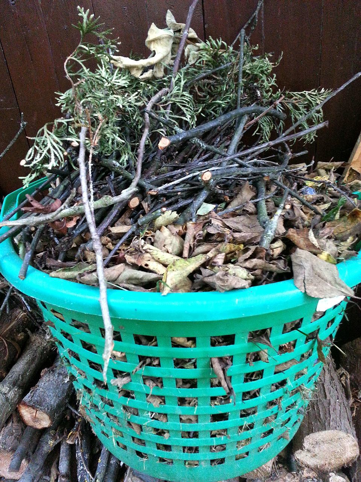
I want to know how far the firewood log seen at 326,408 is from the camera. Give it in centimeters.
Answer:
The camera is 75.8 cm from the firewood log seen at 326,408.
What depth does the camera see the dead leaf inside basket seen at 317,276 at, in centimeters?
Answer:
Approximately 47.0 cm.
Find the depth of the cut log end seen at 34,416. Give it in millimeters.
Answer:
Maybe 776 mm.
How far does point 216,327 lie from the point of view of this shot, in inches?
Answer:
It's 18.7 in away.
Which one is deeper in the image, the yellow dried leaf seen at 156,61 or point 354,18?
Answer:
That would be point 354,18.
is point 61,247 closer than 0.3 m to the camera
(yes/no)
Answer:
No
